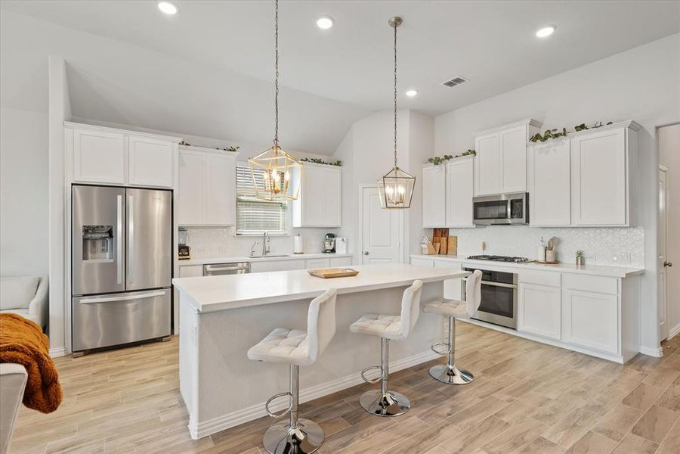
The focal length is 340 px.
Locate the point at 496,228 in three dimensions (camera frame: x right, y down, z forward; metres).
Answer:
(2.42, 0.02, 5.26)

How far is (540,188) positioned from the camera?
4.39 metres

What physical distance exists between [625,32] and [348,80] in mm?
3096

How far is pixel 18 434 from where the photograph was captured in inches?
91.7

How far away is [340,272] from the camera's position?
3105 millimetres

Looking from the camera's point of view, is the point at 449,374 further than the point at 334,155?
No

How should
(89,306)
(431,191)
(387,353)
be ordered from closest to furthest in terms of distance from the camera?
(387,353) → (89,306) → (431,191)

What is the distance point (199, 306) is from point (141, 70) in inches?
142

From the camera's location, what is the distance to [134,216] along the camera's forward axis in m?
4.02

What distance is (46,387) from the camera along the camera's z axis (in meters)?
1.25

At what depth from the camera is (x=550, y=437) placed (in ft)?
7.52

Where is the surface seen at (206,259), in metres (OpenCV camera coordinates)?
(-2.02, 0.49, 5.14)

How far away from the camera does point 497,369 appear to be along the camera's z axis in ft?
11.1

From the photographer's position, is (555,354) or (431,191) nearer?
(555,354)

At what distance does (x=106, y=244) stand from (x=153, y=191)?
79 centimetres

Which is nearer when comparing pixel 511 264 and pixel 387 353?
pixel 387 353

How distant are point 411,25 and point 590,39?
200 centimetres

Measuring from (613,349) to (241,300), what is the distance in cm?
382

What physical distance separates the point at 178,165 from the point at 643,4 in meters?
5.37

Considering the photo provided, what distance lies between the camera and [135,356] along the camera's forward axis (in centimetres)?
373

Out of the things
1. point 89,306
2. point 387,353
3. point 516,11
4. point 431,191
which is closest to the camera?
point 387,353

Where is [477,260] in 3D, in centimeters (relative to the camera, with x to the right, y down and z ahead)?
(193, 47, 476)

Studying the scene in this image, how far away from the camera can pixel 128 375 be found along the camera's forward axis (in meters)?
3.26
